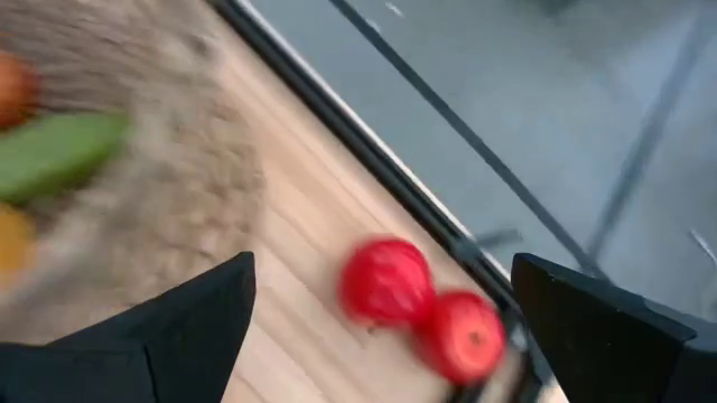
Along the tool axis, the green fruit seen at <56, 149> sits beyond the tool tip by 15.2 cm.
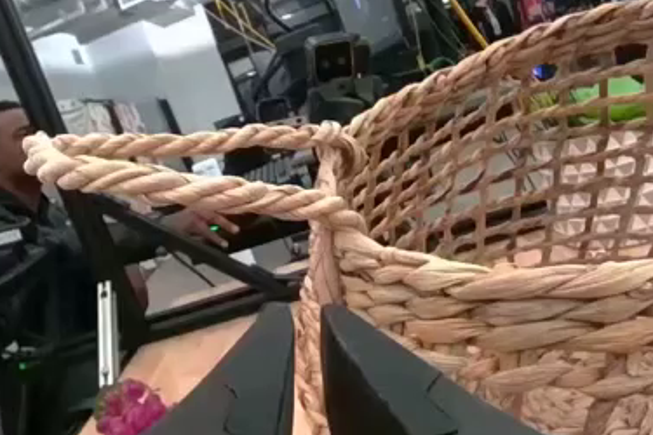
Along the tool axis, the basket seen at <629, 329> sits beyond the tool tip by 2.1 cm.
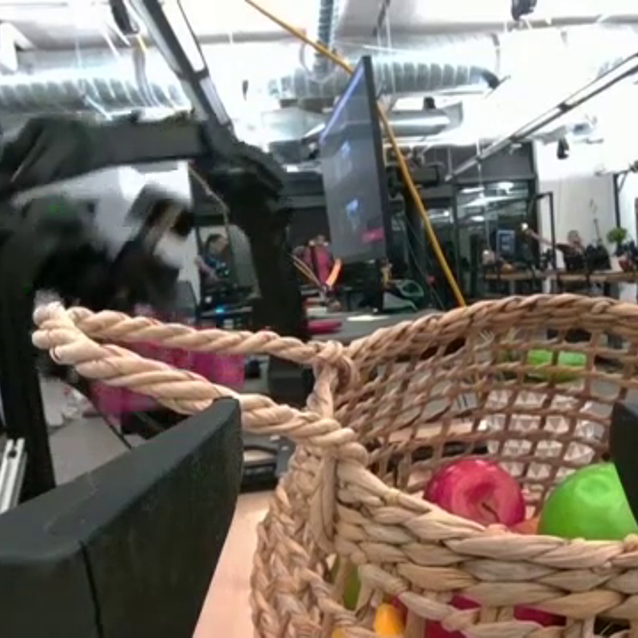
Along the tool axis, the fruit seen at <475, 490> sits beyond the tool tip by 25.2 cm.
